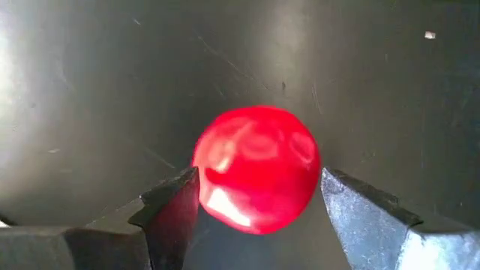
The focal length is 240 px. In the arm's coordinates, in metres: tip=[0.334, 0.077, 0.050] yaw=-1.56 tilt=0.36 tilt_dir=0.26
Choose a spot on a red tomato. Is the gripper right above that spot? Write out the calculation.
Red tomato: at (257, 154)
Spot straight below the gripper: (264, 179)
Gap right in the image ≈ -0.003 m
Gap up in the image ≈ 0.011 m
Image right, in the arm's axes = (cos(yaw), sin(yaw)) = (cos(-1.56), sin(-1.56)) = (0.011, -1.000)
Image up, in the arm's axes = (-sin(yaw), cos(yaw)) = (1.000, 0.011)
Move = gap right × image right + gap up × image up = -0.003 × (0.011, -1.000) + 0.011 × (1.000, 0.011) = (0.011, 0.003) m
New position = tip + move = (0.334, 0.077) + (0.011, 0.003) = (0.345, 0.080) m
Length of the move = √(0.011² + 0.003²) = 0.011 m
Lined up (within 0.02 m)? 0.011 < 0.02, so yes
